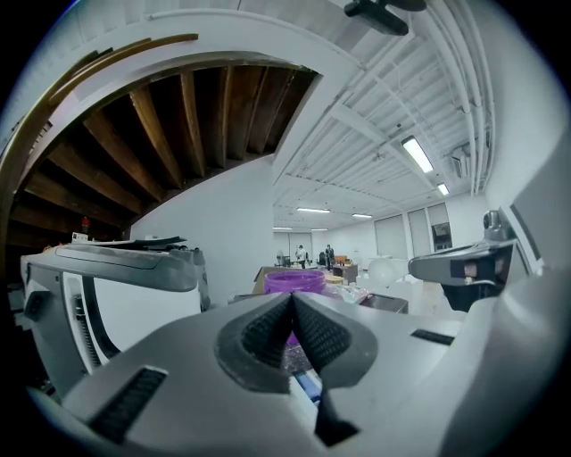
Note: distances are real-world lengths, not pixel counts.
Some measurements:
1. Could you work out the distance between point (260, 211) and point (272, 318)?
171.8 centimetres
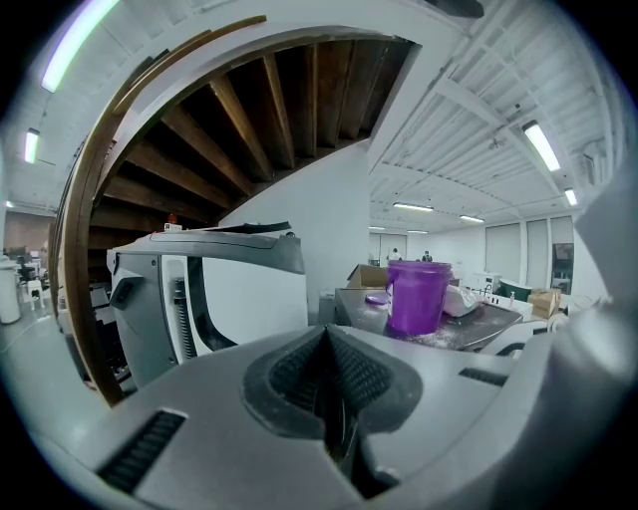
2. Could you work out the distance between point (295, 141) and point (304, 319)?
151.5 centimetres
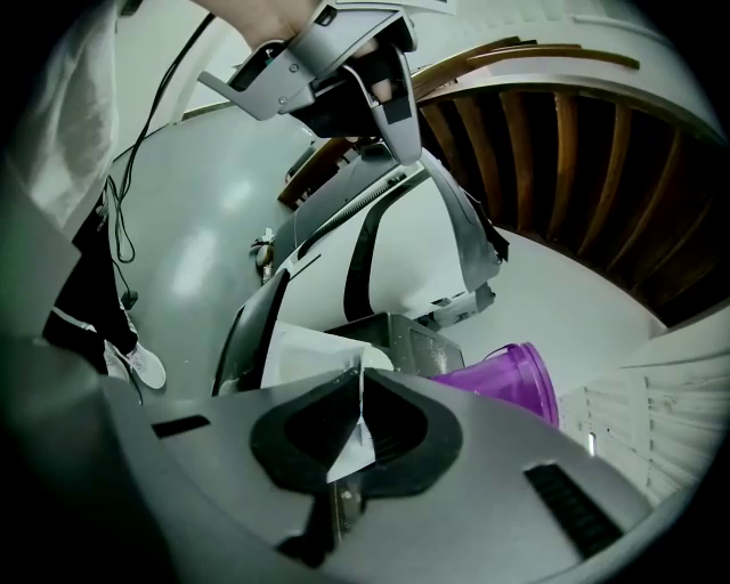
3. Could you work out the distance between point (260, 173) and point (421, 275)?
167.0 centimetres
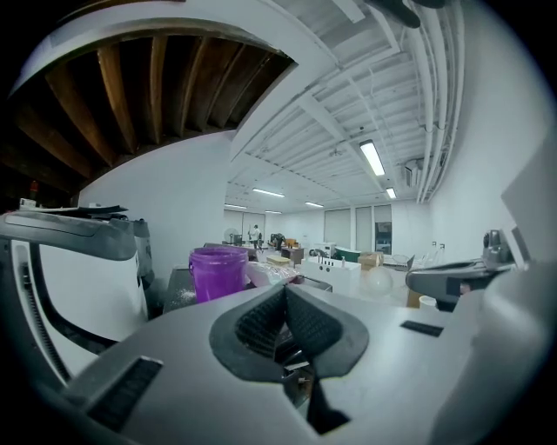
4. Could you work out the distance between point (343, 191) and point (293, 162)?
241.8 centimetres
